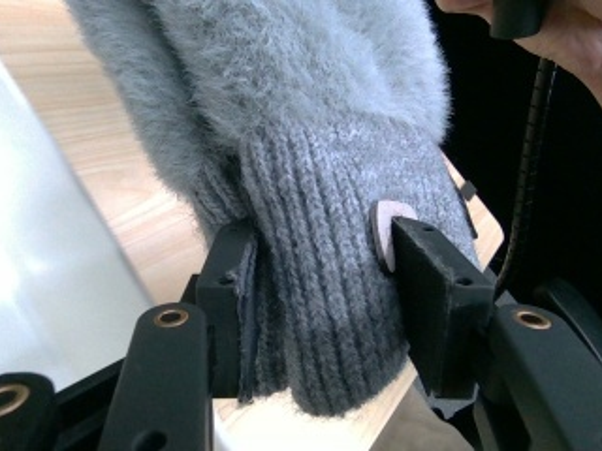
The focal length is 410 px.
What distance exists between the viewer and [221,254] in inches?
3.30

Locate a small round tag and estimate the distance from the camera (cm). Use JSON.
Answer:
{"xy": [380, 233], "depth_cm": 9.3}

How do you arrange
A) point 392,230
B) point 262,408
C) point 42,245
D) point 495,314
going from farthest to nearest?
point 262,408
point 42,245
point 392,230
point 495,314

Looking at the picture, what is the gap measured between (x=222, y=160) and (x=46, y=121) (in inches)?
9.01

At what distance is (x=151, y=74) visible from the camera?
10.3 cm

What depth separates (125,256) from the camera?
25.3 centimetres

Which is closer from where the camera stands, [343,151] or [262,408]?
[343,151]

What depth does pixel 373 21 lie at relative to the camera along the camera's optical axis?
0.398 feet

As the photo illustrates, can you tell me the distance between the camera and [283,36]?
0.324 feet

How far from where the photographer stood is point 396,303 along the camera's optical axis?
0.302 ft

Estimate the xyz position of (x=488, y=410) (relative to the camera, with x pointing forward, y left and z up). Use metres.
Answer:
(0.070, -0.032, -0.032)

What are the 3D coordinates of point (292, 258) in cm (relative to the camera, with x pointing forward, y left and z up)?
(9.0, 0.2, -0.7)

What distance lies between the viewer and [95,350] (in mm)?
217

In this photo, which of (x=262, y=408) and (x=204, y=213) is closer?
(x=204, y=213)

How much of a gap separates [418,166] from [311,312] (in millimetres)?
53

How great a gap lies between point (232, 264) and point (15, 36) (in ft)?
1.032

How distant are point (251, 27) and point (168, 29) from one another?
2.2cm

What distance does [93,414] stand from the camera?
2.48 inches
